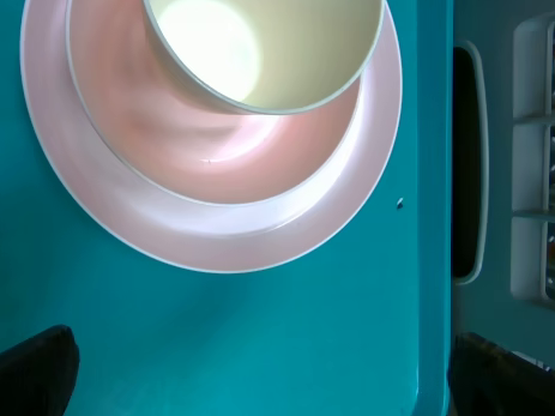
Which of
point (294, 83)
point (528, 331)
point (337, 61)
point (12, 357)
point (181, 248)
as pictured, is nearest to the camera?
point (12, 357)

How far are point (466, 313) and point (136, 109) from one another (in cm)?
24.5

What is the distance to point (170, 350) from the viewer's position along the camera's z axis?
211mm

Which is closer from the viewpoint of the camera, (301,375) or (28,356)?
(28,356)

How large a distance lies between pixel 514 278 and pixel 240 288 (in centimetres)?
16.4

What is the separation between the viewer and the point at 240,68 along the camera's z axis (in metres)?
0.203

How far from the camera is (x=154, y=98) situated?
189 millimetres

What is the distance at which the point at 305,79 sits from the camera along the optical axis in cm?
15.6

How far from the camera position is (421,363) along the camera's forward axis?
28.5 centimetres

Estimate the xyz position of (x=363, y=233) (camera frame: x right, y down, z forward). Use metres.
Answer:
(0.055, 0.016, 0.252)

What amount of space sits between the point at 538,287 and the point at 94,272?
24.8 cm

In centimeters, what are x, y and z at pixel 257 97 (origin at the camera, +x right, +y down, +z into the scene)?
(-1.1, -5.7, 20.1)

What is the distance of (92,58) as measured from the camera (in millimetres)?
163

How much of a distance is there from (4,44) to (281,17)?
12.3 cm

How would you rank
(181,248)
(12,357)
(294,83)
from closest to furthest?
1. (12,357)
2. (294,83)
3. (181,248)

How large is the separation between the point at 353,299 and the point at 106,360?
15.1cm

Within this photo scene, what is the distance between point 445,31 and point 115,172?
21.0 cm

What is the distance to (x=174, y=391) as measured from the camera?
21.4 centimetres

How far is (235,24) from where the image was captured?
7.88 inches

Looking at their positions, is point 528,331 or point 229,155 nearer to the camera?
point 229,155

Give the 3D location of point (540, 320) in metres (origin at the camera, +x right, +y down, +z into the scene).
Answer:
(0.150, 0.065, 0.226)

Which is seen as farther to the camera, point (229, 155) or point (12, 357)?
point (229, 155)

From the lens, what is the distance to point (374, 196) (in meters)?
0.252
